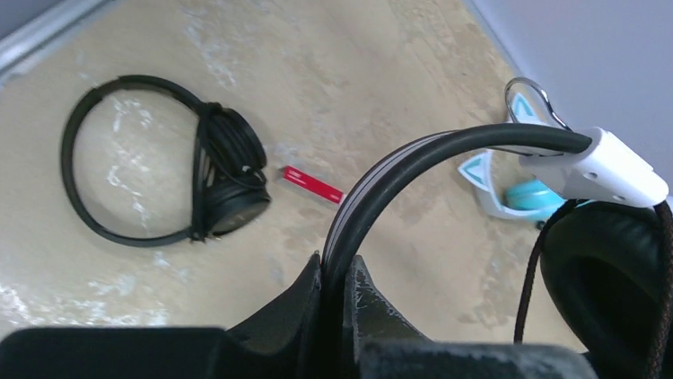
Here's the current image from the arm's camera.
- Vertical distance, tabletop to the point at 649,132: 10.7cm
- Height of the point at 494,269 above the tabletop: 0.0cm
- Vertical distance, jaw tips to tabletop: 28.0cm
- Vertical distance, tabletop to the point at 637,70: 13.2cm
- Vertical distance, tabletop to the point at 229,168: 5.8cm
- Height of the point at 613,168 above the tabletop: 33.4cm
